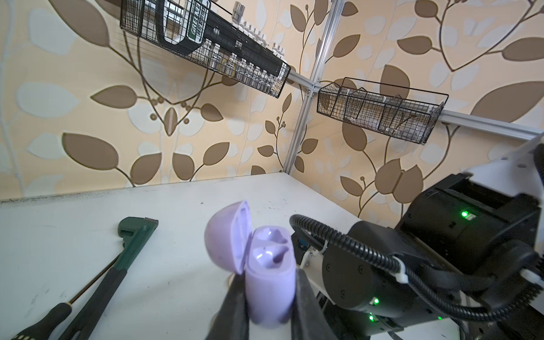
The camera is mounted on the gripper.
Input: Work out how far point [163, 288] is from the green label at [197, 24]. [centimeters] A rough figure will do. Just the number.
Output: 44
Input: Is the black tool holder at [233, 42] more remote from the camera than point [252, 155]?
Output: No.
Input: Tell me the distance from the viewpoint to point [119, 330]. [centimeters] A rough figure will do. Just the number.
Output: 24
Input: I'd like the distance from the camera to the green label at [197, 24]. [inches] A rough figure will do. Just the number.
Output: 14
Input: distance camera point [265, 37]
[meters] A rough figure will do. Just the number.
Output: 0.47
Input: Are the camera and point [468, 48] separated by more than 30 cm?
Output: Yes.
